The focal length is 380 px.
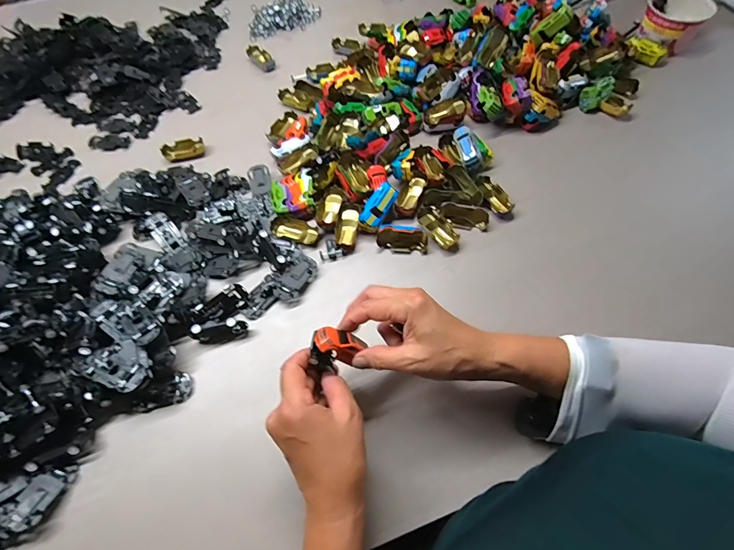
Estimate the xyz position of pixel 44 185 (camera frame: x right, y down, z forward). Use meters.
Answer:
(-0.494, -0.138, 0.579)

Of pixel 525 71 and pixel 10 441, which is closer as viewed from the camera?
pixel 10 441

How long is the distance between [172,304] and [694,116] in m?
0.78

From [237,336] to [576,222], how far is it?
58.1cm

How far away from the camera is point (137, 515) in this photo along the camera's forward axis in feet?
1.24

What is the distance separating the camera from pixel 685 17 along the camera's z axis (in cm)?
62.4

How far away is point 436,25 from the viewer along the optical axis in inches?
25.70

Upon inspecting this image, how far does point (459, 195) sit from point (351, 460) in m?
0.37

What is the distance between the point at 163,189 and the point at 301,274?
25.1 cm

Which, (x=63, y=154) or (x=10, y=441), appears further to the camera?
(x=63, y=154)

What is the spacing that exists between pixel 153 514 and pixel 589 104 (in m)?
0.79

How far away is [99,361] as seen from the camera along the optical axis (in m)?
0.39

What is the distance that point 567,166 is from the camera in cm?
61.9

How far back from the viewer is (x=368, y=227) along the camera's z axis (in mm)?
500

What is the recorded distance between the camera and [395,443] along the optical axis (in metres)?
0.40

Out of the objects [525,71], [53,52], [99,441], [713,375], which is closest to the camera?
[713,375]

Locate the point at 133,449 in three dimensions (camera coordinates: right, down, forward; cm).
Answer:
(-24.7, 18.5, 39.8)

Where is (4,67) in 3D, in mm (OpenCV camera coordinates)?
(-667, -382, 694)

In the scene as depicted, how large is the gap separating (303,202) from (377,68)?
30.2 cm

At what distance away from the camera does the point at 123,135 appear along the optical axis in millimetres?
619

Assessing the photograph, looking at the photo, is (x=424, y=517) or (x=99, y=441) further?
(x=99, y=441)

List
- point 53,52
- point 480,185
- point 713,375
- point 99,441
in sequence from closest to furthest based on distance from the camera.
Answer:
point 713,375
point 99,441
point 480,185
point 53,52

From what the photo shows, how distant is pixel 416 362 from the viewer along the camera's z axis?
12.54 inches
